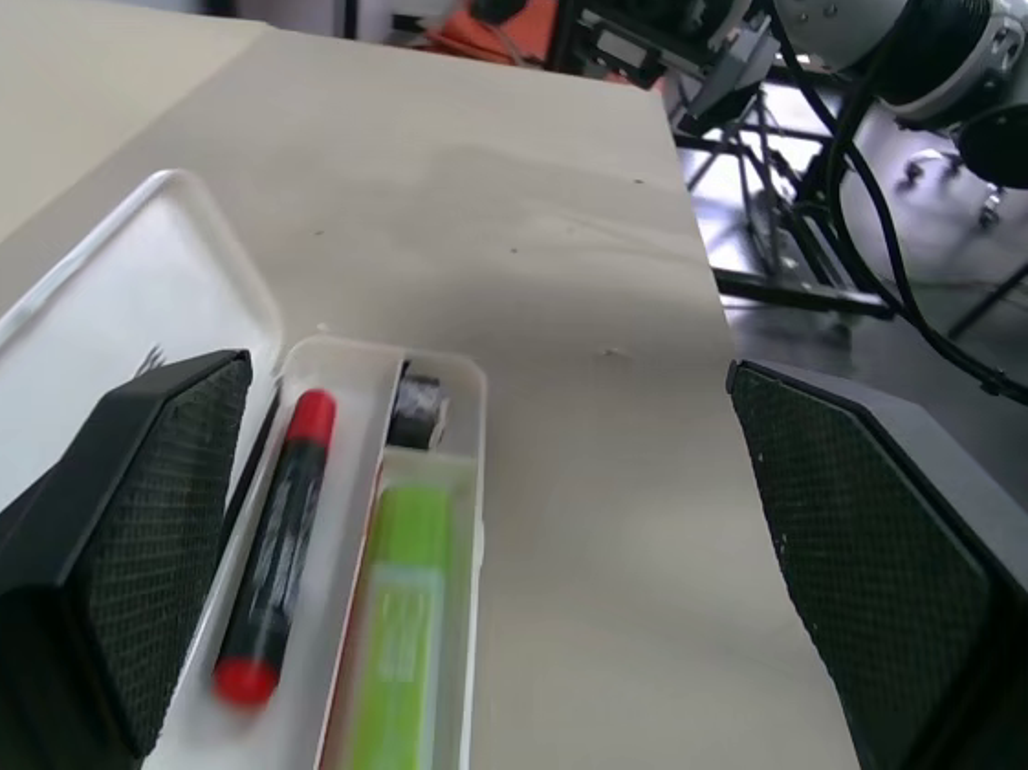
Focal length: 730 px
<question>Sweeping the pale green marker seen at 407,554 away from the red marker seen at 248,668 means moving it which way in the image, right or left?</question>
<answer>Right</answer>
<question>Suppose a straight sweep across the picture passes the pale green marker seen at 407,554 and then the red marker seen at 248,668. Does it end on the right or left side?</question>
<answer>Left</answer>
